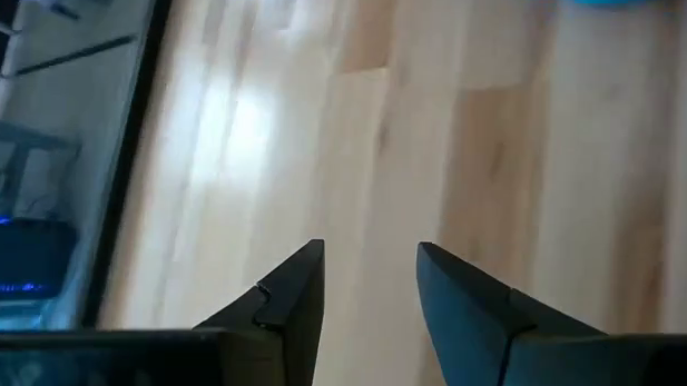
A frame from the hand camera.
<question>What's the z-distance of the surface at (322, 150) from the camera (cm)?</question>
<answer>24.3cm</answer>
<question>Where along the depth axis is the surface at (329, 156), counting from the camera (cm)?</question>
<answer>23.9cm</answer>
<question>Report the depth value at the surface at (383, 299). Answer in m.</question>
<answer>0.200m</answer>
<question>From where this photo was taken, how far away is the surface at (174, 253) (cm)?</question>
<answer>31.4cm</answer>
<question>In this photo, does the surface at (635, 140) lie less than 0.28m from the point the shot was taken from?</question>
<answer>Yep</answer>
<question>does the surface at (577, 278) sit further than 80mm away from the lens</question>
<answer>Yep</answer>
